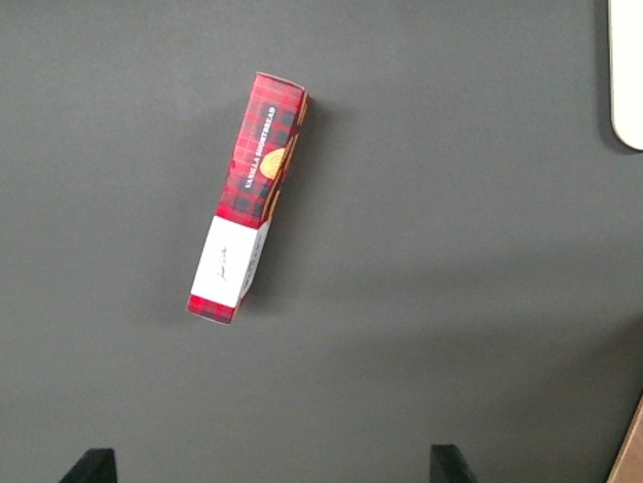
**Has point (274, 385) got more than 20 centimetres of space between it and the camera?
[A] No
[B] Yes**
B

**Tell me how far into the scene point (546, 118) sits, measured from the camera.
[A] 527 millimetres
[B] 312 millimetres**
A

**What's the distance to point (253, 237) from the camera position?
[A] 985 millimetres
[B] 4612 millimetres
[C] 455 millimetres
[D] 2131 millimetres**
C

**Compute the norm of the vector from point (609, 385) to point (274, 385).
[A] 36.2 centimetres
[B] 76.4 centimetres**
A

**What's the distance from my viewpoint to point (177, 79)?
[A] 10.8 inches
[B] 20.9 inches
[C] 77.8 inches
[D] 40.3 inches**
B

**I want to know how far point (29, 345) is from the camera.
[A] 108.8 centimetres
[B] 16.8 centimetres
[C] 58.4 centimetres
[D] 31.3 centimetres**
C

